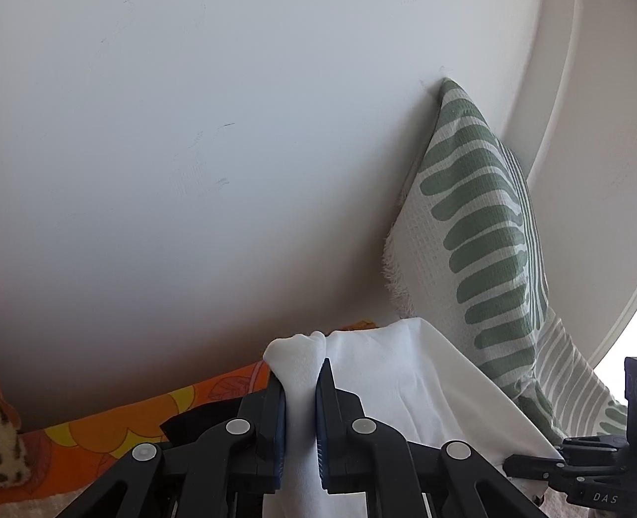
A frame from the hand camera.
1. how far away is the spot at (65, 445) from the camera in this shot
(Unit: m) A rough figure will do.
0.15 m
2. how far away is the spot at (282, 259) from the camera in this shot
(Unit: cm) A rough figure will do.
36 cm
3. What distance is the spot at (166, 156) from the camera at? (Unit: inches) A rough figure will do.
8 in
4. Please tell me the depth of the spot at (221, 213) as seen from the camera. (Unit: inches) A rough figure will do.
11 in
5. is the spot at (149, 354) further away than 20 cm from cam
yes
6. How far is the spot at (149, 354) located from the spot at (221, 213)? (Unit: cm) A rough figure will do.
17 cm
